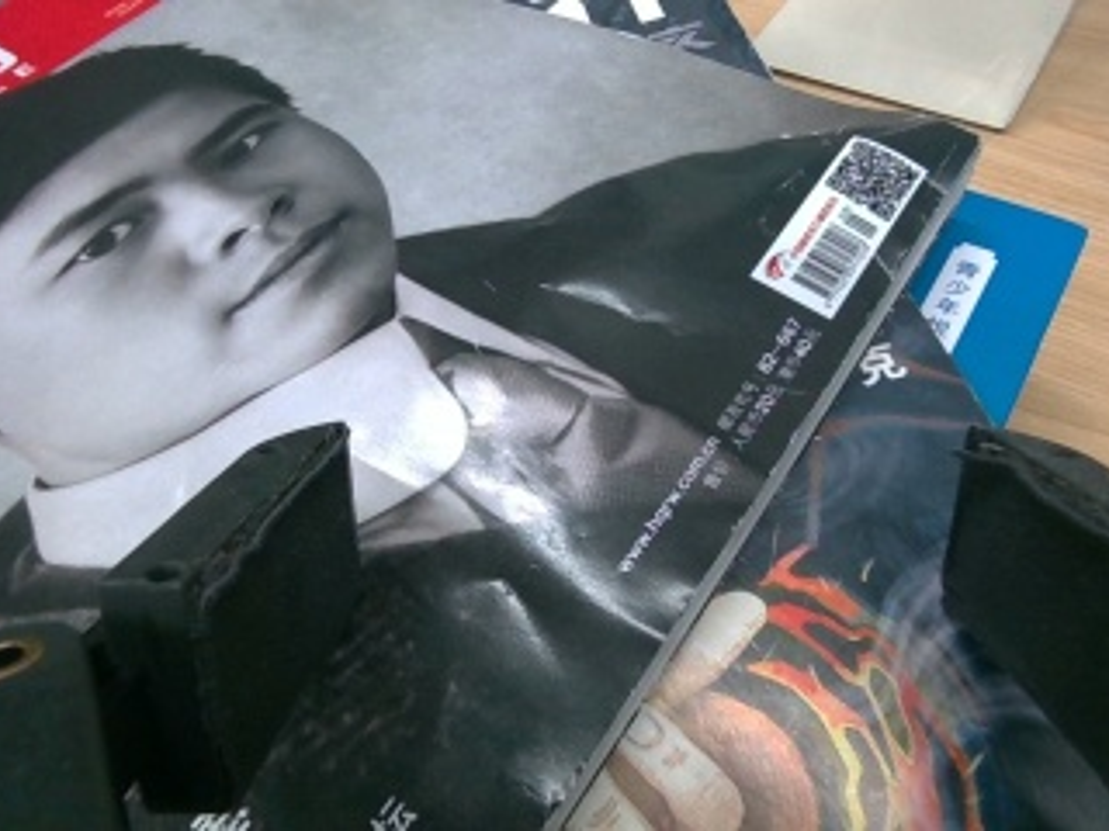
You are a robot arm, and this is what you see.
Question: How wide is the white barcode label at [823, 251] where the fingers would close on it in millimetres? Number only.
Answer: 14

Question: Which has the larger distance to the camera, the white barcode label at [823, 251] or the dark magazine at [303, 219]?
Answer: dark magazine

